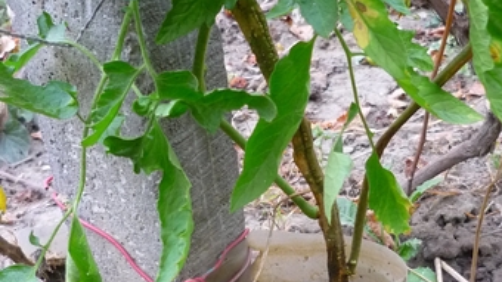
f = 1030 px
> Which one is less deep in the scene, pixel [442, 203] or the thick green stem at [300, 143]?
The thick green stem at [300, 143].
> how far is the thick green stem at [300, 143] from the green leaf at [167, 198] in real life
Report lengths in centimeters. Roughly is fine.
15 centimeters.
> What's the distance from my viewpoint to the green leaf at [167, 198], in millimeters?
660 millimeters.
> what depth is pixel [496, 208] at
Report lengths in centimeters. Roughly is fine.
120 centimeters.
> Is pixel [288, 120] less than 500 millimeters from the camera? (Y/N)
N.
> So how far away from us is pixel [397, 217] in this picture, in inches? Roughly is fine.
29 inches.
